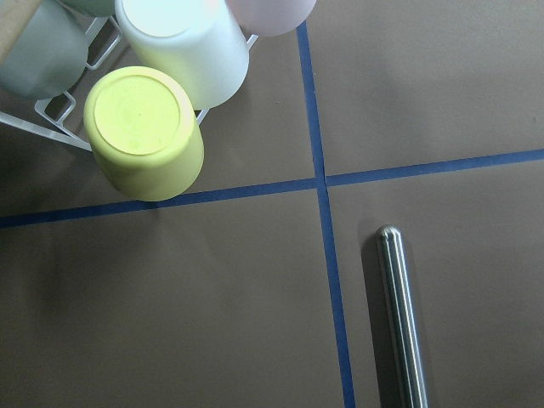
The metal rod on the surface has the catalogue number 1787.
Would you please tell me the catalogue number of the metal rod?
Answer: The catalogue number of the metal rod is 1787.
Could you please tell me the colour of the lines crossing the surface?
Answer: The lines crossing the surface are blue.
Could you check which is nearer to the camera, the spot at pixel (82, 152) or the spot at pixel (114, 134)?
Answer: The spot at pixel (114, 134)
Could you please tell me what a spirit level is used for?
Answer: A spirit level is used to check whether a surface is level or upright.
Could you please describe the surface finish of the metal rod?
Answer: The metal rod has a smooth, shiny finish.
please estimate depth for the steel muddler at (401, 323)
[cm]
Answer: Roughly 34.4cm
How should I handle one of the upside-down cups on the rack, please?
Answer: Grip its sides gently and lift it clear.
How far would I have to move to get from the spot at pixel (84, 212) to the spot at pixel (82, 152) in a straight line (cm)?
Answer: Roughly 5.5cm
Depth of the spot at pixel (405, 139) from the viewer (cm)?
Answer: Roughly 36.5cm
